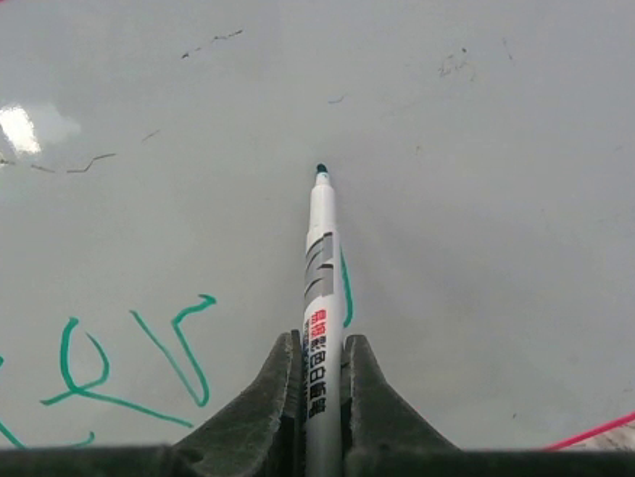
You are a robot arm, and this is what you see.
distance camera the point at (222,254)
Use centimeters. approx. 21.3 centimeters
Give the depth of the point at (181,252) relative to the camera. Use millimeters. approx. 210 millimeters
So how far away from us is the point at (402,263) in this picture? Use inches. approx. 8.9 inches
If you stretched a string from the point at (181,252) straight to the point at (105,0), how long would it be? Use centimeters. approx. 8.5 centimeters
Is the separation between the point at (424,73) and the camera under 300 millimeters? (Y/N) Y
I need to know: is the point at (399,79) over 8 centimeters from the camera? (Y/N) Y
